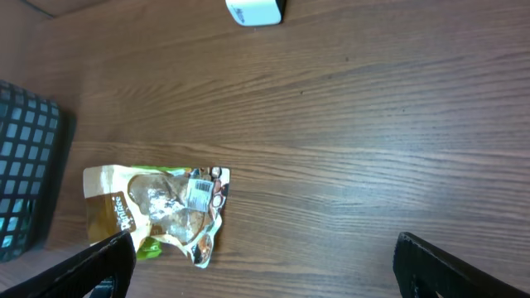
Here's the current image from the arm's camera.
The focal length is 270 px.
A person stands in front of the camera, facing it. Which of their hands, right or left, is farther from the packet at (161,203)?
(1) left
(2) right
(1) left
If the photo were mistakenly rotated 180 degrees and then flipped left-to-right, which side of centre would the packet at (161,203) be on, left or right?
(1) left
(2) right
(1) left
